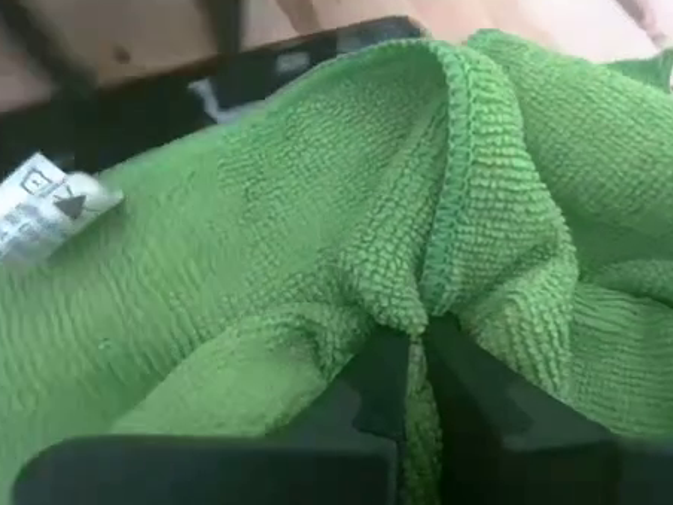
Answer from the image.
Which of the point at [332, 32] and the microfiber cloth at [332, 234] is at the front, depth-wise? The microfiber cloth at [332, 234].
Which of the white care tag at [30, 209] and the point at [151, 23] is at the greater distance from the camera? The point at [151, 23].
I'm wondering how far the white care tag at [30, 209] is from the microfiber cloth at [332, 234]. (in inches) Roughly 2.5 inches.
How far into the scene is the point at [594, 356], counting from the camera? (in inches) Roughly 4.0 inches.
